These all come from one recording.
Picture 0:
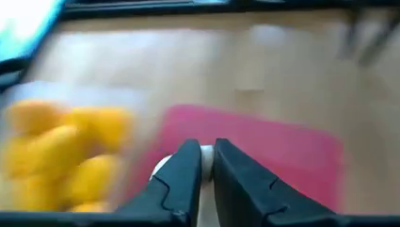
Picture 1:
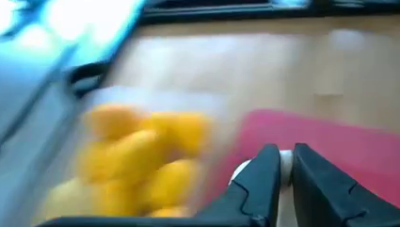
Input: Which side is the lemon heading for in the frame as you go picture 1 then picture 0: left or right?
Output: left
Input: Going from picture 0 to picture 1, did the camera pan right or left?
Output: left
